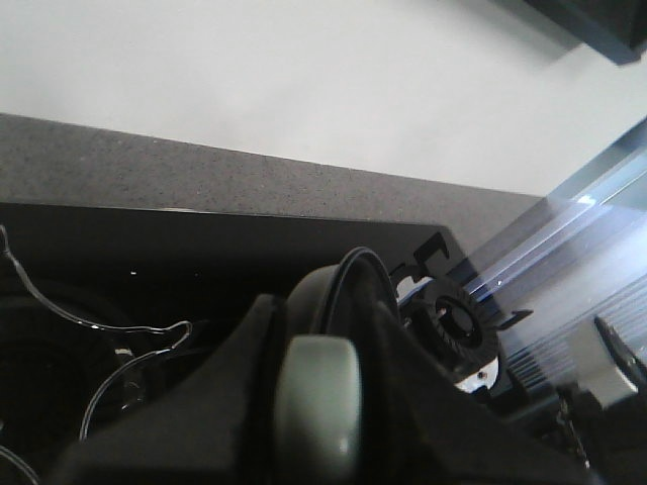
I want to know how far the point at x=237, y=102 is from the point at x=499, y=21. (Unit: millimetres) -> 315 mm
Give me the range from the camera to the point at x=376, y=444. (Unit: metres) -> I'd say 0.079 m.
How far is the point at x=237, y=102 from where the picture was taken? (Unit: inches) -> The depth is 21.0 in.
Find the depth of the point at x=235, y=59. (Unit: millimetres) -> Maybe 482 mm.
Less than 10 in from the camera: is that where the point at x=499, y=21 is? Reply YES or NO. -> NO
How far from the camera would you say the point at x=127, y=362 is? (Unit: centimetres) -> It's about 35.6 cm away.
